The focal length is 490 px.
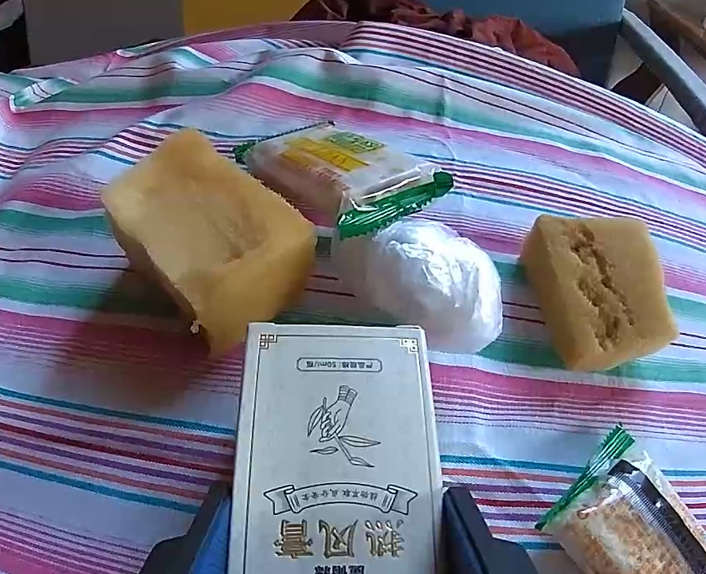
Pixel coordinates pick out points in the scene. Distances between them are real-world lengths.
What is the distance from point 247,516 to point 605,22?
0.913 meters

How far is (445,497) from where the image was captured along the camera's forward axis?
0.356 ft

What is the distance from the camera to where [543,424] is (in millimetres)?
180

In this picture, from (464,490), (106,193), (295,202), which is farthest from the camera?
(295,202)

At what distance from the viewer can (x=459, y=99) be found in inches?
12.45

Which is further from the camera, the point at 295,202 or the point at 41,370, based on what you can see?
the point at 295,202

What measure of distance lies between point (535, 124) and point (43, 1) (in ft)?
3.177

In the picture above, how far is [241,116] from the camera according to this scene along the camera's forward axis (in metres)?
0.285

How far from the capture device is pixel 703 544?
12.3 centimetres

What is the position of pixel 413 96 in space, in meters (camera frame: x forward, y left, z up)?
(0.309, -0.040, 0.128)

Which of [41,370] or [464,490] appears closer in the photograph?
[464,490]

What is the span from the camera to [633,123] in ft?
1.166

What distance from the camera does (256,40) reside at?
353 millimetres

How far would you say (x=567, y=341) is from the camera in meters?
0.189

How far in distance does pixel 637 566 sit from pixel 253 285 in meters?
0.164

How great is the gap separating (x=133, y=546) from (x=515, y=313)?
18.3 cm

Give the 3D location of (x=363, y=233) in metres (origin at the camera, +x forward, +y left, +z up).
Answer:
(0.189, -0.004, 0.021)

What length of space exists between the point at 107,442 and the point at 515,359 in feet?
0.548

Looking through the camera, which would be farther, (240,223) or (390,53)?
(390,53)

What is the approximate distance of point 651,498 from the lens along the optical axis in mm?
139

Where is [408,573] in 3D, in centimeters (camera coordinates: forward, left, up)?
(9.8, -1.3, -6.5)

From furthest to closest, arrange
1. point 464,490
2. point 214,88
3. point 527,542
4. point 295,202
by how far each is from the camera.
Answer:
point 214,88 > point 295,202 > point 527,542 > point 464,490

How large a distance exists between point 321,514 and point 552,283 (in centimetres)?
14.4
